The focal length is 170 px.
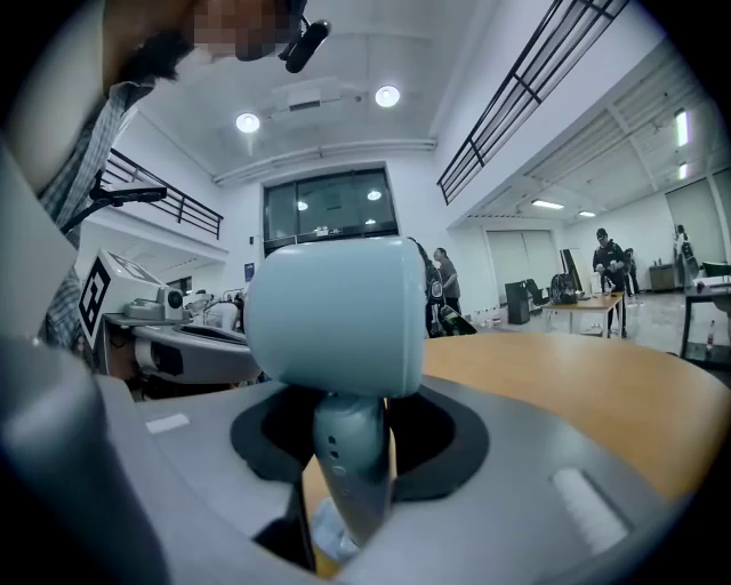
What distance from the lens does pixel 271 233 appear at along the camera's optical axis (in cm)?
336.1

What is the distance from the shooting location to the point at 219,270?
9.889ft

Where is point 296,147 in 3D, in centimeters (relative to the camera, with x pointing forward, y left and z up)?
(287.4, 147.2, 299.1)

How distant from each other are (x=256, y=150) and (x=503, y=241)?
18.661 ft

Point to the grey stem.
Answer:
(351,457)

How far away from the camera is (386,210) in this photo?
343.3 centimetres

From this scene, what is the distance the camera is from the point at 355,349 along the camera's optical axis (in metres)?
0.068

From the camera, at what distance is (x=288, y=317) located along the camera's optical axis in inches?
2.81

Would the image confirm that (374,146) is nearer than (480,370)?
No

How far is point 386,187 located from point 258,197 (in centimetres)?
279.0

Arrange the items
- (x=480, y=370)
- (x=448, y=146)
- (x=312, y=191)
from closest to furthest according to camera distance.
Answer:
(x=480, y=370)
(x=448, y=146)
(x=312, y=191)

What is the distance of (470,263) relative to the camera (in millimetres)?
3164

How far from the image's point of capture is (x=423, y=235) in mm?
3182

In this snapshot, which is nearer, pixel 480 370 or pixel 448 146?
pixel 480 370

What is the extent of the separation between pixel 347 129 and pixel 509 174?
297.4cm

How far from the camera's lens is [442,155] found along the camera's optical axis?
290.2cm

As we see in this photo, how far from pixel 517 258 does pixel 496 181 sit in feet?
7.874

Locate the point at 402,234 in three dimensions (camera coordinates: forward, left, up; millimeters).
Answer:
(3174, -691, 1059)
